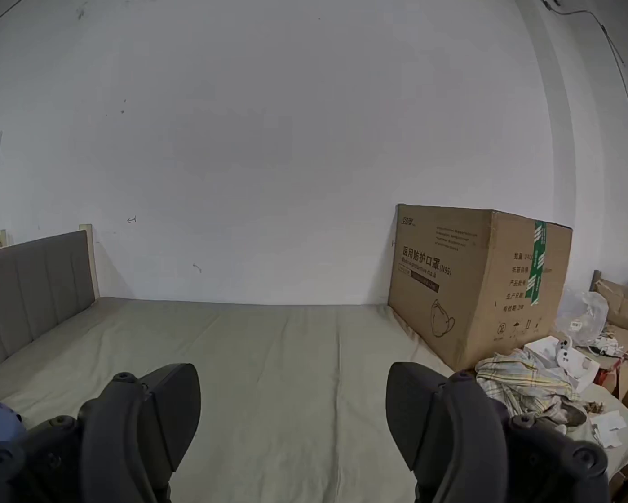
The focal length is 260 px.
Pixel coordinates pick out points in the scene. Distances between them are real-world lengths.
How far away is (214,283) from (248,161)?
573 mm

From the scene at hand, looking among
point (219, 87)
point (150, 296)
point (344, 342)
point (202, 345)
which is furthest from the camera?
point (150, 296)

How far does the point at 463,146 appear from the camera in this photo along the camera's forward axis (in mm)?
1126

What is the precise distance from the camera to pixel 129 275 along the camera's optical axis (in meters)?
1.03

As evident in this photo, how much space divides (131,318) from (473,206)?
171.4cm

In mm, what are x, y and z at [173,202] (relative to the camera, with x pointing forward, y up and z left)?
(1013, 224, 626)

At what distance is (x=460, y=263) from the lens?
73.0 centimetres

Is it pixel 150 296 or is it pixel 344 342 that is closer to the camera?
pixel 344 342

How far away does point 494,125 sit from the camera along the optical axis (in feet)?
3.66

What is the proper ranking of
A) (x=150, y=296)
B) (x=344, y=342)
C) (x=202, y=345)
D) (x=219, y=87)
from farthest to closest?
(x=150, y=296)
(x=219, y=87)
(x=344, y=342)
(x=202, y=345)

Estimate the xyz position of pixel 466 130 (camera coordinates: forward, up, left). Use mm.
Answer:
(1109, 636, -816)

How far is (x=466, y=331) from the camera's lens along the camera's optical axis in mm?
664

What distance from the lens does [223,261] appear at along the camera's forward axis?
1096 millimetres

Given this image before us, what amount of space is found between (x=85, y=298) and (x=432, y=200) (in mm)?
1760

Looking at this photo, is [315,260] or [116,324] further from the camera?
[315,260]

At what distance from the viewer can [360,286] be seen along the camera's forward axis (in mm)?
1216

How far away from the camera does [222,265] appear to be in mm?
1099

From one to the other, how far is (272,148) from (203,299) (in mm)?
758

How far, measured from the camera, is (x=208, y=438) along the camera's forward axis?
1.291ft

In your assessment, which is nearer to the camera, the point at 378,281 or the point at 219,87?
the point at 219,87

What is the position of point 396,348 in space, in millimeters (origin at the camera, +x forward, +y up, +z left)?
(817, -332, -291)

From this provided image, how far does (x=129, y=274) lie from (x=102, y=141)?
693 millimetres

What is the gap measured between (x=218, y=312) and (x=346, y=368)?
0.61m
